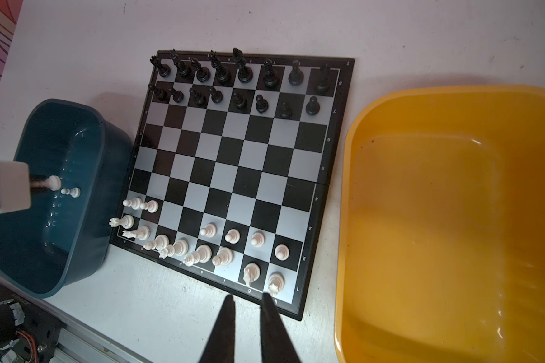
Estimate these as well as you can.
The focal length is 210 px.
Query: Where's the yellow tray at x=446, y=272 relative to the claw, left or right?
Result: right
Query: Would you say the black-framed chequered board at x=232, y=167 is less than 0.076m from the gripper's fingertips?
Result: No
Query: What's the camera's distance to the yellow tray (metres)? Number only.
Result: 0.207
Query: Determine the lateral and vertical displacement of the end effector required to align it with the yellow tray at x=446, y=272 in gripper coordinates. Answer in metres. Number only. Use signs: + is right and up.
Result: 0.202, -0.078
